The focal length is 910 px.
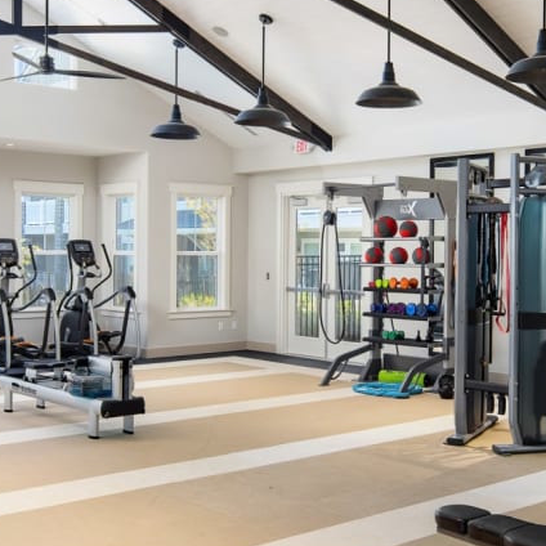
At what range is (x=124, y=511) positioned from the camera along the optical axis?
4.96 metres

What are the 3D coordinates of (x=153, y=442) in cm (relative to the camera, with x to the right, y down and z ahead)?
(-86, 125, 683)

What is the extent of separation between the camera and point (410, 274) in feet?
34.8

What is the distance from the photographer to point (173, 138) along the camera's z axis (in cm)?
960

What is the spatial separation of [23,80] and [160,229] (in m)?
2.42

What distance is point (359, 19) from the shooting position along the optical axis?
868cm

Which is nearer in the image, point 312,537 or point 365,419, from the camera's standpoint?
point 312,537

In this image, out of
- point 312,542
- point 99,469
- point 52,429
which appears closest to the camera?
point 312,542

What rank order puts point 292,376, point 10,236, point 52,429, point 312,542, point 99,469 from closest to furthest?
point 312,542, point 99,469, point 52,429, point 292,376, point 10,236

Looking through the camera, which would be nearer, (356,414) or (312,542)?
(312,542)

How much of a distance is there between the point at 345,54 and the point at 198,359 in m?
4.63

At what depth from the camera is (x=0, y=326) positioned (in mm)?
11389

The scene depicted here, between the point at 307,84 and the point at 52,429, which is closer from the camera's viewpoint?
the point at 52,429

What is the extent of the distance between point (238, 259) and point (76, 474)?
731 cm

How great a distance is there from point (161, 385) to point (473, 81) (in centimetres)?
446

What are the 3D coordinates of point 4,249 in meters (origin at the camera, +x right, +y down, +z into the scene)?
(-2.99, -0.25, 10.77)

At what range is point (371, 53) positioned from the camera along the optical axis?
30.3 feet

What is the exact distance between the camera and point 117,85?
39.5 feet

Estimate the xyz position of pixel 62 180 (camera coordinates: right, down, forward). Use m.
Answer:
(-2.78, -1.22, 12.77)

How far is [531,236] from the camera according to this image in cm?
630

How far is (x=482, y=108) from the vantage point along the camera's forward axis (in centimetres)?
936

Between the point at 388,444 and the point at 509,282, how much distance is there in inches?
59.0

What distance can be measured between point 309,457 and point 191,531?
1.79 metres
